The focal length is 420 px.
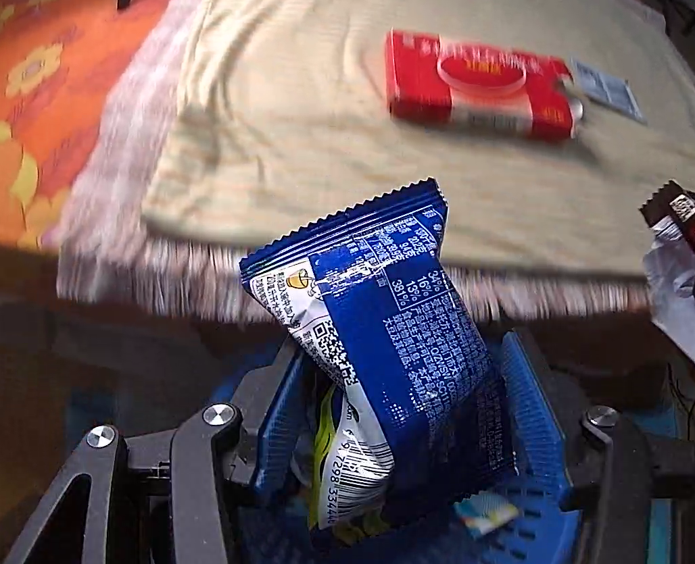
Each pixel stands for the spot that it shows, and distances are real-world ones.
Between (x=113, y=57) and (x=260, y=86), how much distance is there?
0.487 feet

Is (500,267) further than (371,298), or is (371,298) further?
(500,267)

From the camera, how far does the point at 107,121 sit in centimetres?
23.5

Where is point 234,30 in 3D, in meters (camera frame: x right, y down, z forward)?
(-0.092, -0.184, 0.265)

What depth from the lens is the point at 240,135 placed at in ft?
0.776

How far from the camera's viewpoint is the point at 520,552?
245 millimetres

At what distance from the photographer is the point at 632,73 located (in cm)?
33.1

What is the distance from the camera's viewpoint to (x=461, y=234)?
0.752 ft

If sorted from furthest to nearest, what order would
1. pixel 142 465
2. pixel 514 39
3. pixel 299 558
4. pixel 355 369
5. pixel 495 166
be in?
pixel 299 558
pixel 514 39
pixel 495 166
pixel 355 369
pixel 142 465

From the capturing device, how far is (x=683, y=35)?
109.7 centimetres

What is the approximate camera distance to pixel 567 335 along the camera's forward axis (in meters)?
0.272

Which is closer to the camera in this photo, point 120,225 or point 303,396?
point 303,396

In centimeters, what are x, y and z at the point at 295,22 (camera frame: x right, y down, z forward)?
(-4.7, -20.0, 27.9)

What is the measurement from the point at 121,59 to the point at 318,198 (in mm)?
217

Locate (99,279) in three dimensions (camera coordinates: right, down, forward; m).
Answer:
(-0.142, 0.003, 0.208)

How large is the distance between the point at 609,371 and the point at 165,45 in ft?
1.813

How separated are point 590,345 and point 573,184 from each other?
153mm

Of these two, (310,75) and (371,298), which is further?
(310,75)

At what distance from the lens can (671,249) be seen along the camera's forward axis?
12.4cm

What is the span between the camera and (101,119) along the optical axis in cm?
23.7

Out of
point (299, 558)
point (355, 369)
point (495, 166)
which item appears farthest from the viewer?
point (299, 558)

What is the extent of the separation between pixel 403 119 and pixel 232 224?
0.417ft

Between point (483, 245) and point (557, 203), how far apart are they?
7.1cm
